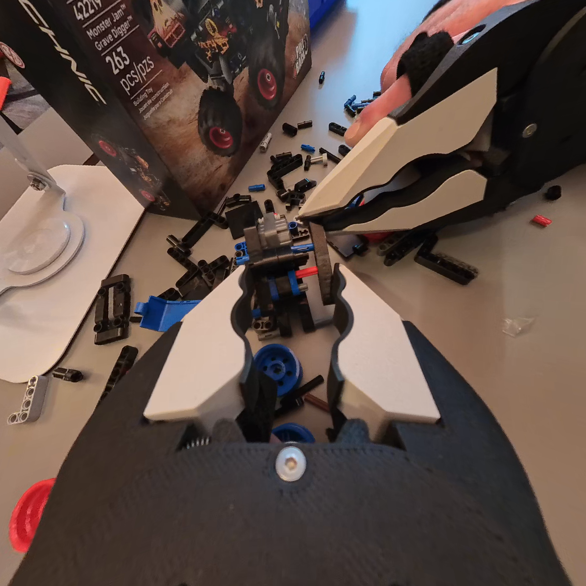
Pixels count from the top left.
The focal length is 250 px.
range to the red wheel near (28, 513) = 14 cm
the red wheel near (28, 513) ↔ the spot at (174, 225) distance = 21 cm
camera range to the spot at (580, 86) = 10 cm
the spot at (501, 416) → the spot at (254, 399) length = 15 cm
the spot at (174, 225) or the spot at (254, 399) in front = The spot at (254, 399)
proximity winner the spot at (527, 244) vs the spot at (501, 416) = The spot at (501, 416)
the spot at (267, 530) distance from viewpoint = 4 cm
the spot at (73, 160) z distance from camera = 30 cm
